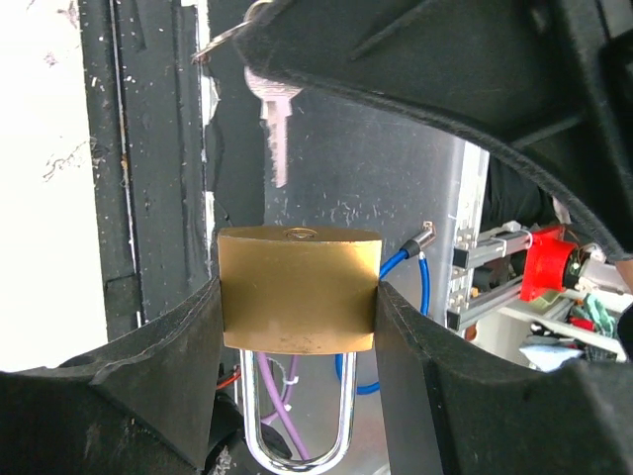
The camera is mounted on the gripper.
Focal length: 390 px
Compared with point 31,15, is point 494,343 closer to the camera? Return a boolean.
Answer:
False
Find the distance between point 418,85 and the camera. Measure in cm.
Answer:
10.1 cm
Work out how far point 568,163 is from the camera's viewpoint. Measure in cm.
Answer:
9.1 cm
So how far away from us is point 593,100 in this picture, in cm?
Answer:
7.8 cm
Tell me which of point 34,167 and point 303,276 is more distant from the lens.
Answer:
Point 34,167
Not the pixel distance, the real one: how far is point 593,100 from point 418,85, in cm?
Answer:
4.0 cm
